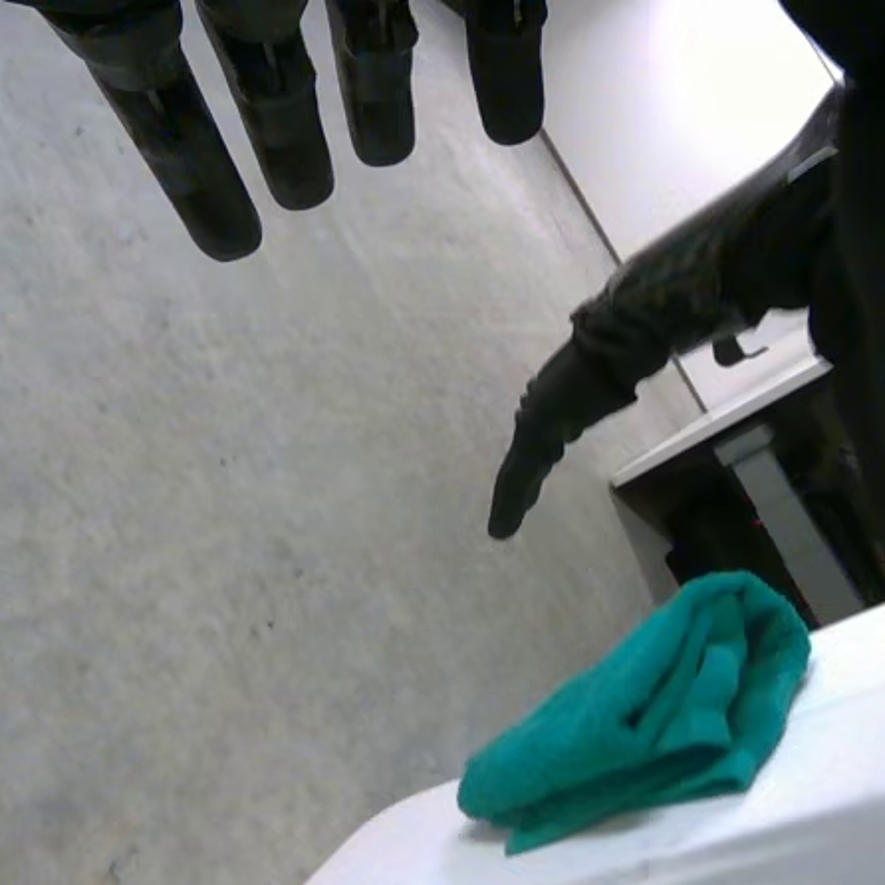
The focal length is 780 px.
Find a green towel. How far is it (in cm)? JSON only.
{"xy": [677, 717], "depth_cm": 42.7}
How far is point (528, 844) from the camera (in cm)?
46.9
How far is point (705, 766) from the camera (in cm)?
41.6
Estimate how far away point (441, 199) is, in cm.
168.7
